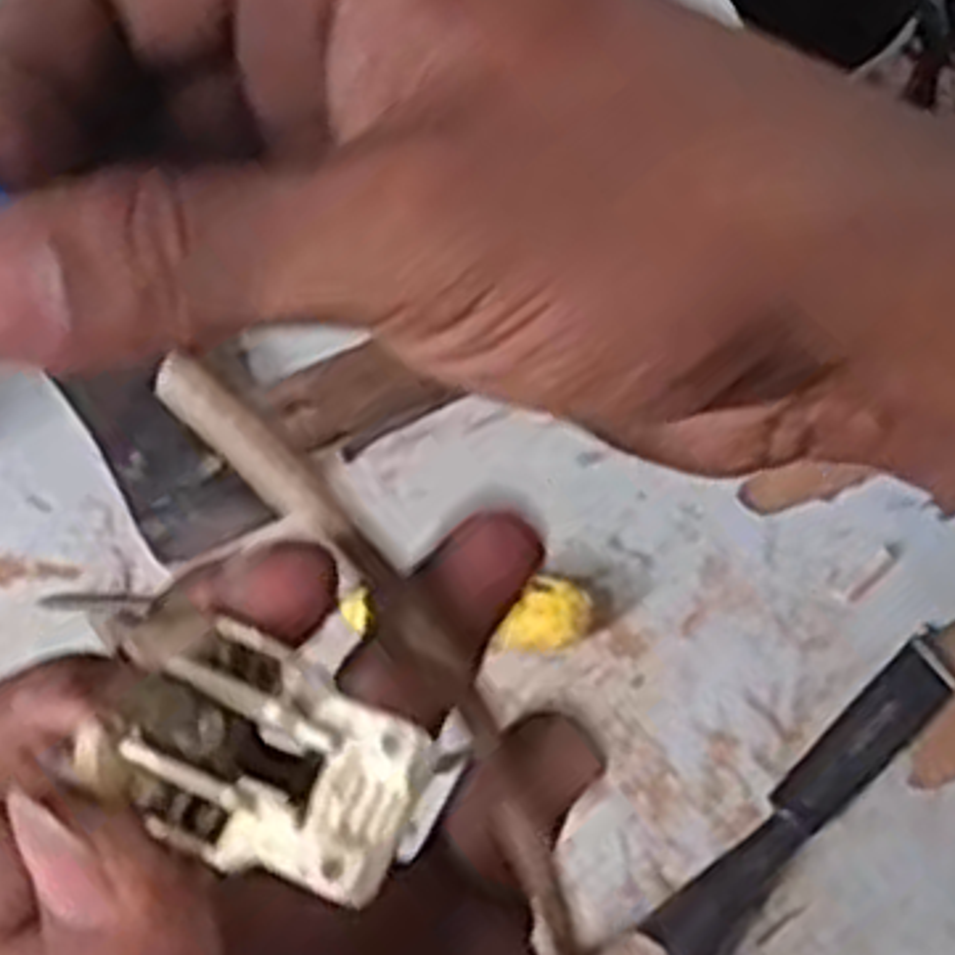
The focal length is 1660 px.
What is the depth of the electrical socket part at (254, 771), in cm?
21.0
